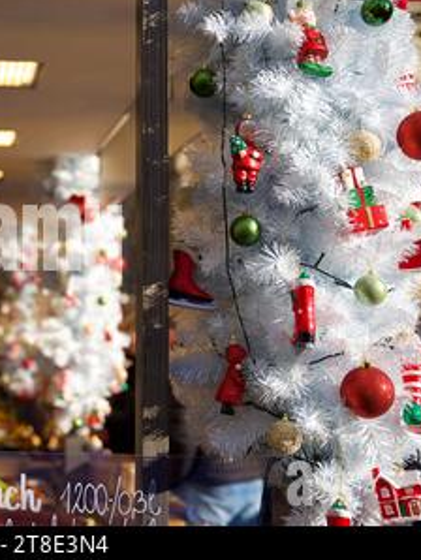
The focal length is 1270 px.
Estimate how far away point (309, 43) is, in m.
3.098
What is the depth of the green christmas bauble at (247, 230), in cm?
302.9
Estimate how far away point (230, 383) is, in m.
3.084
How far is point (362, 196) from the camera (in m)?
3.068
